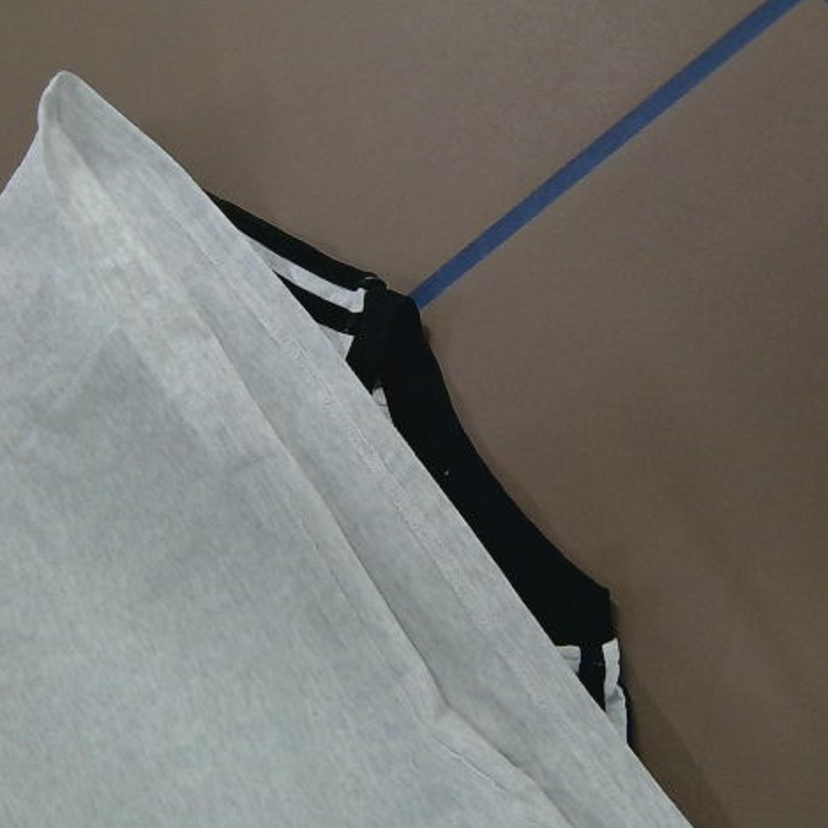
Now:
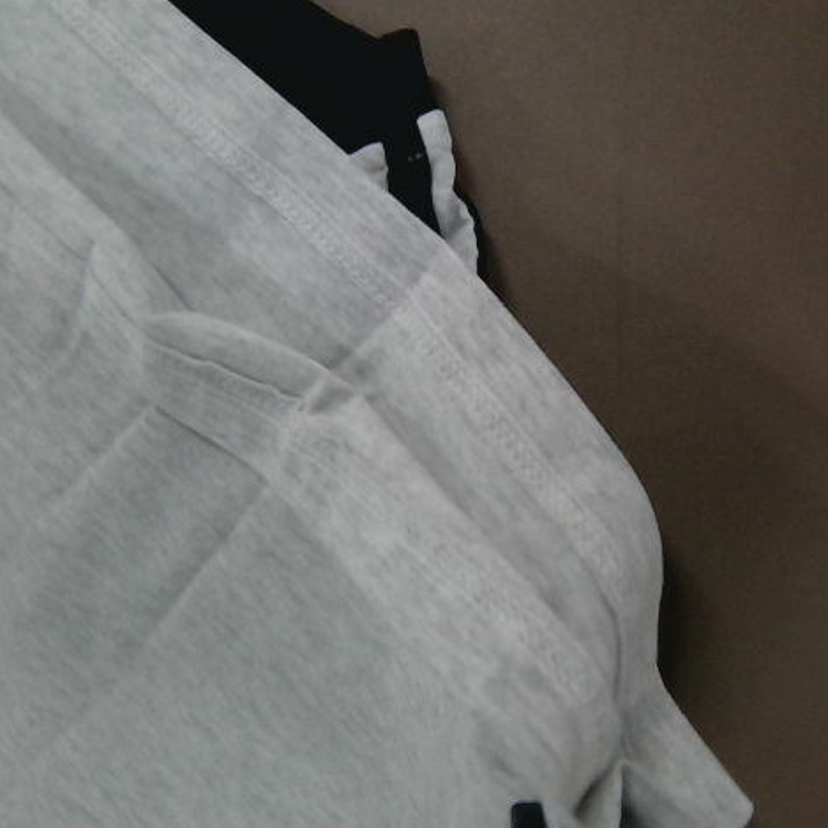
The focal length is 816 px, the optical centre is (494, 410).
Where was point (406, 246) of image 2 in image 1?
[585, 713]
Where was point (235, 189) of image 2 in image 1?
[491, 650]
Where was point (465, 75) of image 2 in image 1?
[631, 611]
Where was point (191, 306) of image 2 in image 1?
[451, 704]
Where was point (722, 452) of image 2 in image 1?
out of view
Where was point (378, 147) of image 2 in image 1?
[577, 649]
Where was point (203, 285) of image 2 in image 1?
[462, 697]
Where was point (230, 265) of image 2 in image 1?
[480, 691]
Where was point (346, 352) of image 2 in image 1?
[540, 764]
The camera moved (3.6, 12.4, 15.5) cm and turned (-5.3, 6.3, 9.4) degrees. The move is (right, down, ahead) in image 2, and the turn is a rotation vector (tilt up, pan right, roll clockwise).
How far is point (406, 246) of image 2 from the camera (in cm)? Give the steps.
Match in image 1: (585, 713)
Lens distortion: small
Without the rotation = (585, 713) rotated by (5.3, -6.3, -9.4) degrees = (534, 617)
Disparity in y = 617 - 246 = 371 px
Pixels from centre = 617 - 410 = 207 px
Depth = (focal length · move down - pixels from centre · move ahead) / disparity = (816 · 12.4 - 207 · 15.5) / 371 = (10118.4 - 3208.5) / 371 = 6909.9 / 371 = 18.6 cm
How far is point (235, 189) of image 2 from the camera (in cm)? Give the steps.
Match in image 1: (491, 650)
Lens distortion: small
Without the rotation = (491, 650) rotated by (5.3, -6.3, -9.4) degrees = (435, 576)
Disparity in y = 576 - 189 = 387 px
Pixels from centre = 576 - 410 = 166 px
Depth = (focal length · move down - pixels from centre · move ahead) / disparity = (816 · 12.4 - 166 · 15.5) / 387 = (10118.4 - 2573) / 387 = 7545.4 / 387 = 19.5 cm
